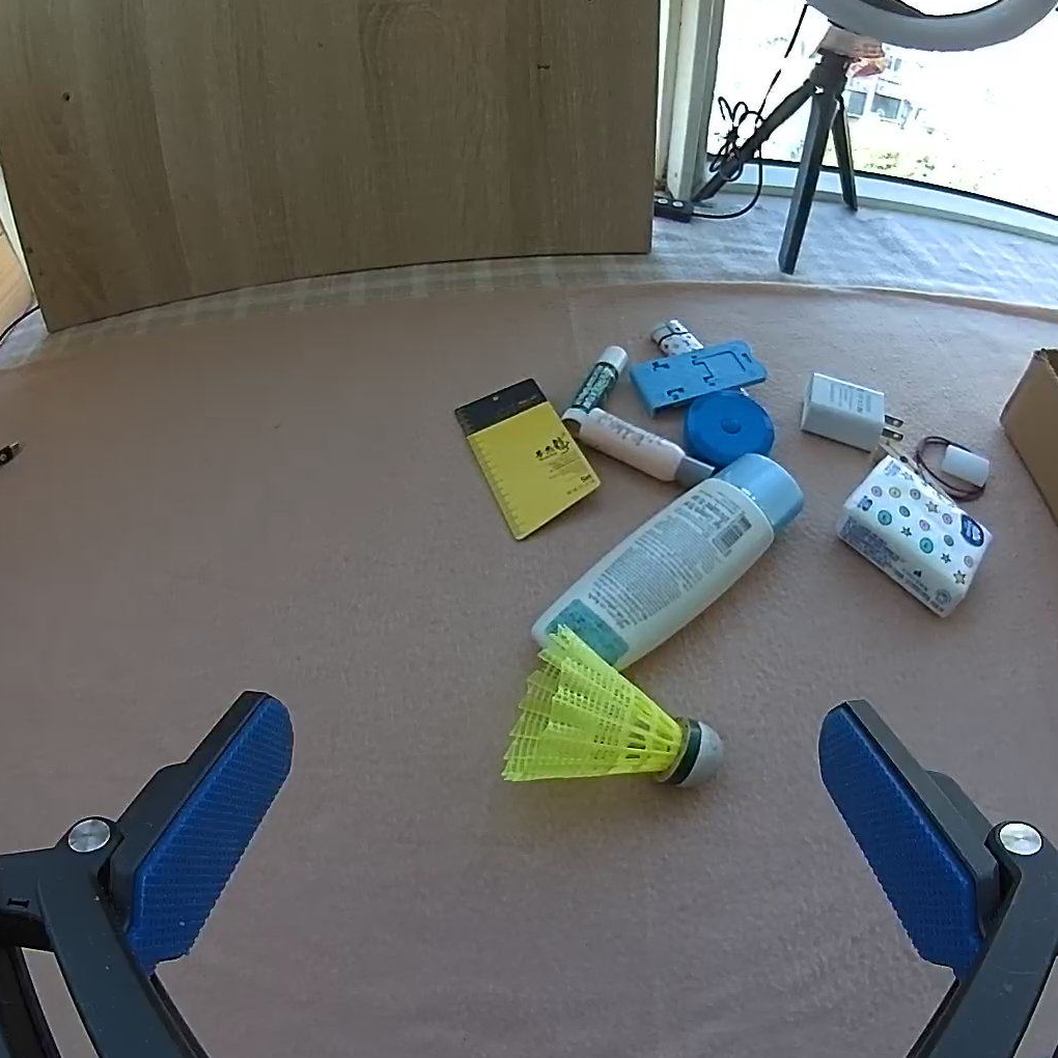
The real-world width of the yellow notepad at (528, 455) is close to 4.9cm.
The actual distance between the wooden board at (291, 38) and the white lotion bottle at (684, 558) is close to 43.6cm.
